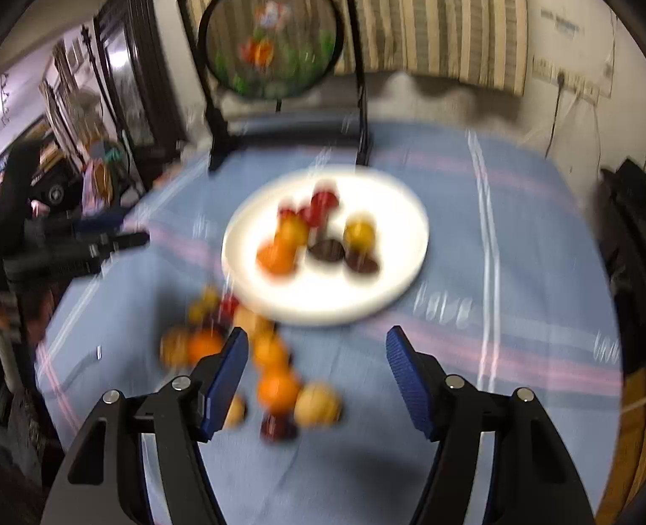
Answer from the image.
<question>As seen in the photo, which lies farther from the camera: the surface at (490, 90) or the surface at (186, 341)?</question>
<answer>surface at (490, 90)</answer>
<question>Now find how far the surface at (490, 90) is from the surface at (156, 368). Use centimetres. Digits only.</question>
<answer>124.9</answer>
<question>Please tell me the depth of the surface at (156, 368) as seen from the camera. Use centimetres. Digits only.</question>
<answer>24.7</answer>
